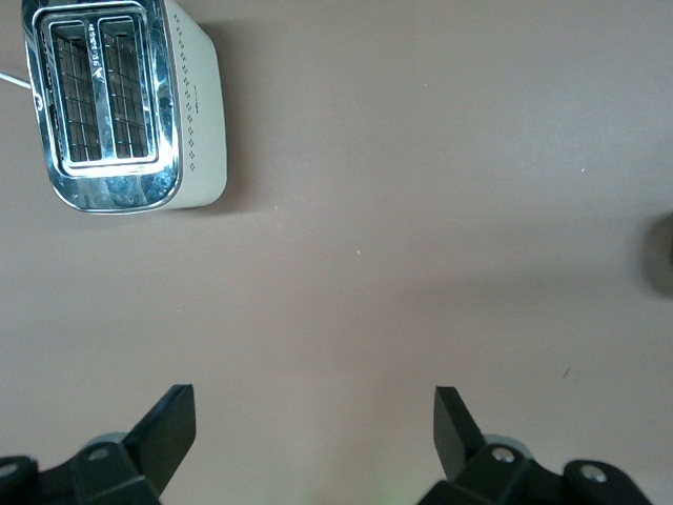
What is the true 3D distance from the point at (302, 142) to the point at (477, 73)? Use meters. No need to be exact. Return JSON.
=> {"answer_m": 0.26}
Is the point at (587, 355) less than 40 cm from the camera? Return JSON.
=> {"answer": false}
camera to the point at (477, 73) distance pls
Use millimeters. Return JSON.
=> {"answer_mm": 563}
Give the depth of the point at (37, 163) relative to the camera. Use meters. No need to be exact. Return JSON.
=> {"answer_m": 0.61}
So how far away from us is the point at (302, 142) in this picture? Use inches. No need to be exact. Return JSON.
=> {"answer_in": 23}
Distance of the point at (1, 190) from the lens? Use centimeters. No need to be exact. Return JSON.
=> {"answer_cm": 62}
